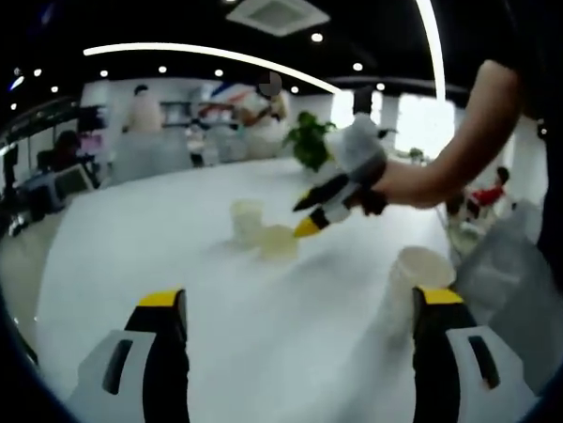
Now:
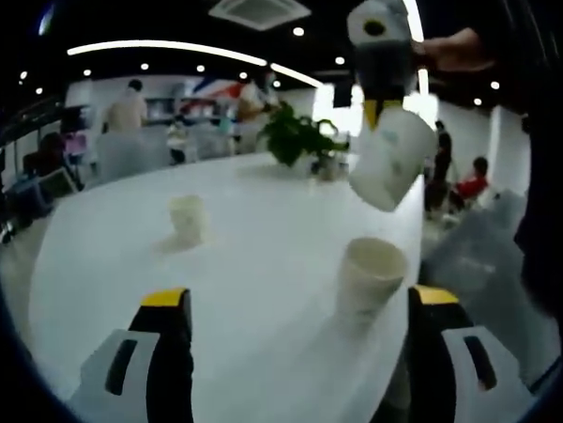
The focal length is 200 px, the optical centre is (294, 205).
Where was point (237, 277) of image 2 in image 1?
[272, 286]
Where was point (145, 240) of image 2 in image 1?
[168, 243]
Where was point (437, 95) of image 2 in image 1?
[454, 102]
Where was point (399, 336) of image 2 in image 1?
hidden
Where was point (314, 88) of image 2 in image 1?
[332, 95]
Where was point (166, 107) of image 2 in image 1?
[184, 110]
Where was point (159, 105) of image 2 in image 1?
[177, 108]
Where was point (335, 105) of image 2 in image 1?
[355, 112]
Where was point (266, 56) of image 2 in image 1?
[285, 62]
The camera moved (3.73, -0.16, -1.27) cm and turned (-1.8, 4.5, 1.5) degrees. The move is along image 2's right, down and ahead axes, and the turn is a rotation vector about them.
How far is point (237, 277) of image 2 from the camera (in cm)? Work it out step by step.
Match in image 1: (272, 286)
Lens distortion: too large to triangulate
Depth by eye ≈ 29.0 cm
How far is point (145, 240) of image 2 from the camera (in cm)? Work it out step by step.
Match in image 1: (168, 243)
Lens distortion: too large to triangulate
Depth by eye ≈ 33.7 cm
